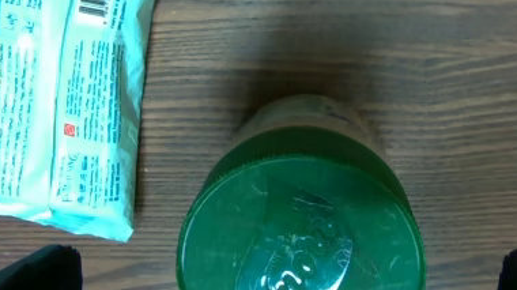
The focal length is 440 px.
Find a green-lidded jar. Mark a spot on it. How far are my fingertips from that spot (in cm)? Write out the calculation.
Where the fingertips would meet: at (290, 270), depth ≈ 9.5 cm
Green-lidded jar: at (302, 255), depth ≈ 11.3 cm
Forward = object depth - fingertip depth = 11.3 - 9.5 = 1.8 cm
Right of the fingertips ≈ 0.3 cm
Down from the fingertips ≈ 0.3 cm
Total distance = √(forward² + right² + down²) = √(1.8² + 0.3² + 0.3²) = 1.8 cm
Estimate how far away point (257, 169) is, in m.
0.110
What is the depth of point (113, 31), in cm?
16.8
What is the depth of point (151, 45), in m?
0.190
